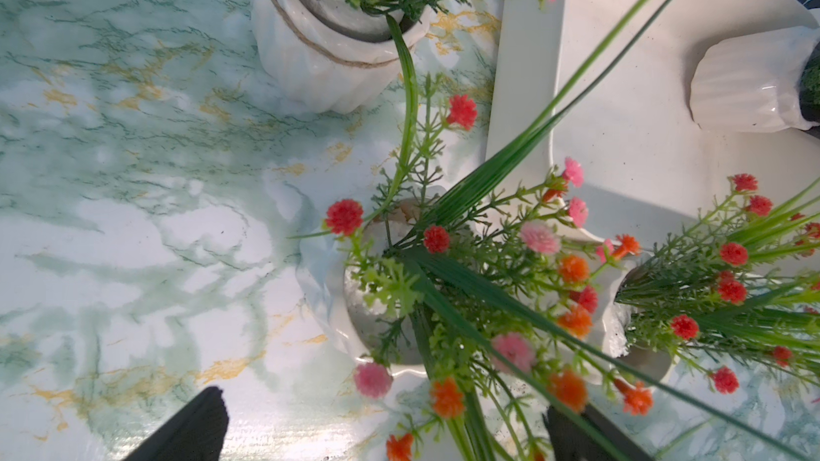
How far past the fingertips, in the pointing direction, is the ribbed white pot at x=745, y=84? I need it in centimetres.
about 27.6 centimetres
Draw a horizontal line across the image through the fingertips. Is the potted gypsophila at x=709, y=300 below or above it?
above
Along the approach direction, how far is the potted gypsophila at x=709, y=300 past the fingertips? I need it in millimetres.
about 73 millimetres
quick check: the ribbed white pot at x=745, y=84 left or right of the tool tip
right
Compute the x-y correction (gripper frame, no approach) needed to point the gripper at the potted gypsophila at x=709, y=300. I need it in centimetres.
17.0 centimetres right, 2.7 centimetres down
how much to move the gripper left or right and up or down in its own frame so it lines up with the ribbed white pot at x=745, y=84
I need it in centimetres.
35.1 centimetres right, 4.9 centimetres up
